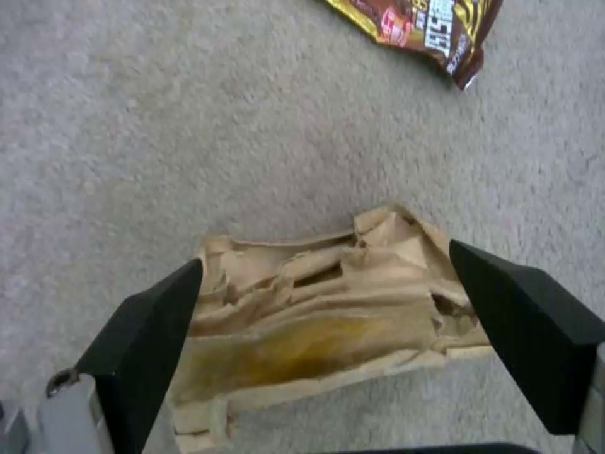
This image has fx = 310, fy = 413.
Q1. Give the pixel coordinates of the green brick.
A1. There isn't a green brick in this view.

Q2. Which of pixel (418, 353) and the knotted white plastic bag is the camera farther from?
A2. The camera can't see the knotted white plastic bag from here.

